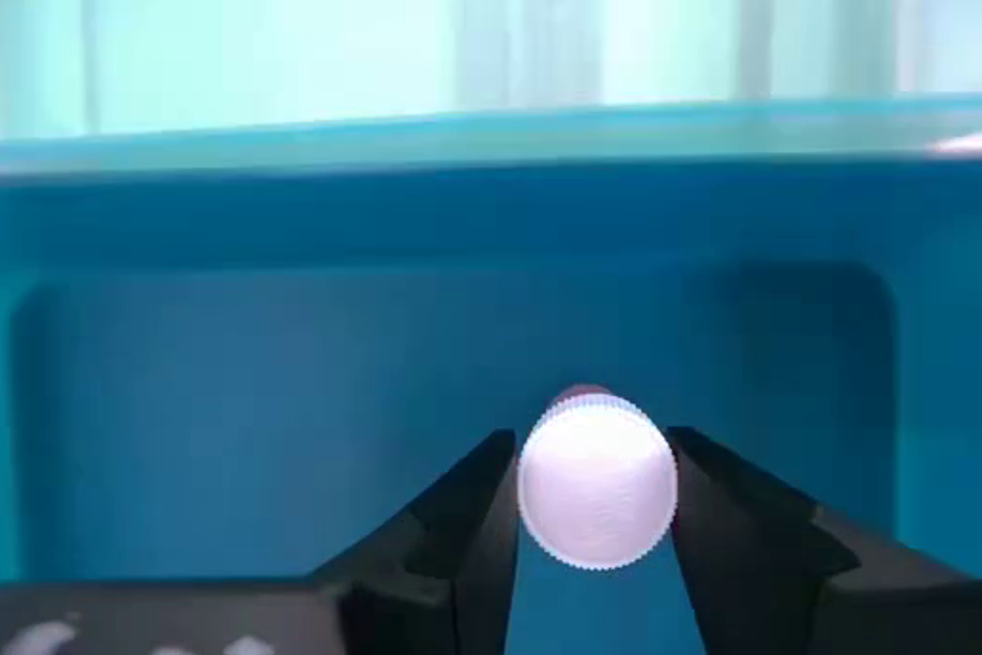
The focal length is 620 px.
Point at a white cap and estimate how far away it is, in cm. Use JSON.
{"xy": [596, 459], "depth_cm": 9.1}
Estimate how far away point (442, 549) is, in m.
0.064
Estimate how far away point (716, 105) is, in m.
0.156
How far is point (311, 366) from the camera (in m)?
0.159
